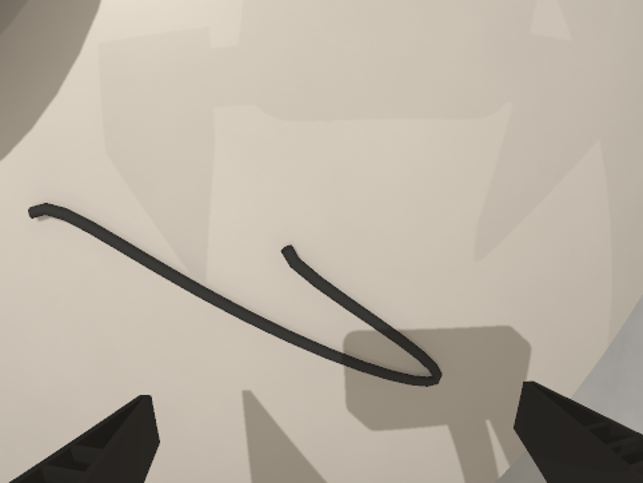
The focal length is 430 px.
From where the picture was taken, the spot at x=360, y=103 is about 14 centimeters away.
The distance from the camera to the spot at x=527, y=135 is 15 centimeters.
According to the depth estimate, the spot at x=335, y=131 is 14 centimeters from the camera.
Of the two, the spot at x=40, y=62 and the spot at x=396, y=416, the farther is the spot at x=396, y=416.
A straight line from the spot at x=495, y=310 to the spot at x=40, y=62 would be 20 centimeters long.
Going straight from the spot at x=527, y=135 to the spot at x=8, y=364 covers 24 centimeters.
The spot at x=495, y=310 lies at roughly 17 centimeters from the camera.
